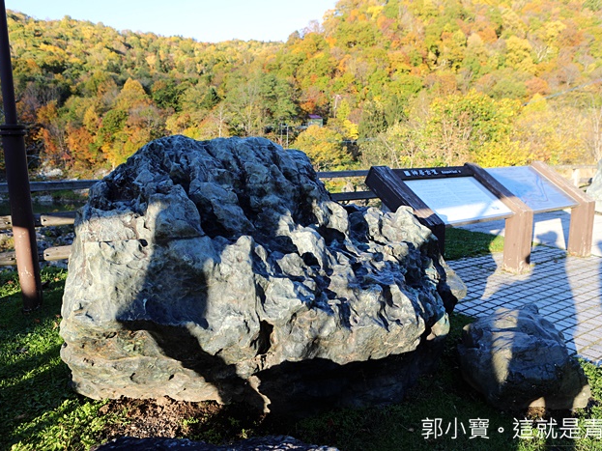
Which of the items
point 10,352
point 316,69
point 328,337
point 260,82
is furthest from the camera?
point 316,69

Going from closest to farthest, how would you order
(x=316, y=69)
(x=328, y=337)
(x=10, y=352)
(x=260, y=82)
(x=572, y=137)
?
(x=328, y=337) < (x=10, y=352) < (x=572, y=137) < (x=260, y=82) < (x=316, y=69)

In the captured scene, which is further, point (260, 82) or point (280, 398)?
point (260, 82)

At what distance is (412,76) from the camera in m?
40.2

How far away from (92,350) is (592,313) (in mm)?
5490

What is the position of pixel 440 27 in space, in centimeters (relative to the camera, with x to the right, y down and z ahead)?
(1496, -2129, 4801)

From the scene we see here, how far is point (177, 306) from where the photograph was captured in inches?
102

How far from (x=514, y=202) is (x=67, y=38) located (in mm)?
58119

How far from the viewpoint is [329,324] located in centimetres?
273

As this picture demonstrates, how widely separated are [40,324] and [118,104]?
33707mm

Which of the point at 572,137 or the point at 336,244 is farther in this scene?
the point at 572,137

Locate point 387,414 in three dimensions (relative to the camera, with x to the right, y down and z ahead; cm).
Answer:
(62, 135, 318)

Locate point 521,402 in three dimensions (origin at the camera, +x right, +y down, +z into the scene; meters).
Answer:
(1.62, 1.30, 3.29)

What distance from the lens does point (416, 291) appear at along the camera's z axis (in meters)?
3.50

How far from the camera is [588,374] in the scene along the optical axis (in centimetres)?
391

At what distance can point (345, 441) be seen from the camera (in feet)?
9.51

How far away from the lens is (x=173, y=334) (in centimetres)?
253

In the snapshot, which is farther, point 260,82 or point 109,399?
point 260,82

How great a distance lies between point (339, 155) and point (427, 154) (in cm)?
1251

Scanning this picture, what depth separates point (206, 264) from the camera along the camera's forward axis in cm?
262

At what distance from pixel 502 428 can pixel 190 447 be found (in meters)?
2.33

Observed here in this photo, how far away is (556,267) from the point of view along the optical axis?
7313mm

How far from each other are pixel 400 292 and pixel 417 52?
152 ft
